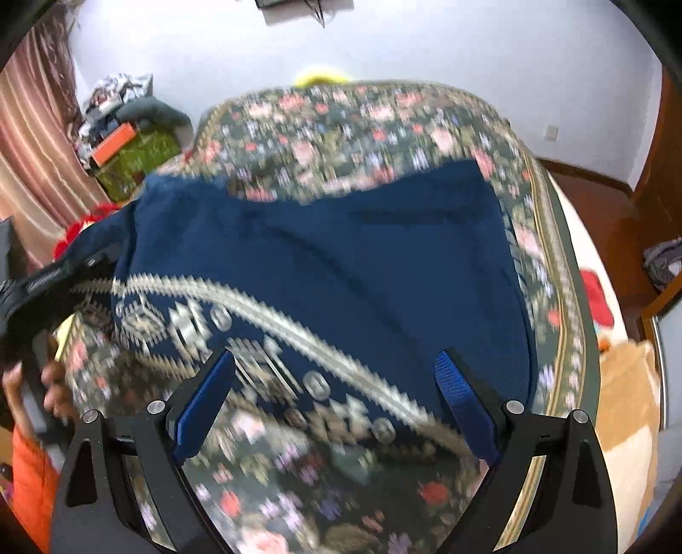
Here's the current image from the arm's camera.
- How far into the scene is the floral bed cover located at (341, 128), counting from the camera?
- Roughly 44.1 centimetres
- How far does the camera sit from the surface at (135, 241)?
- Roughly 21.6 centimetres
- Please give distance of the surface at (222, 352) from the floral bed cover located at (341, 128).
- Roughly 47.2 centimetres
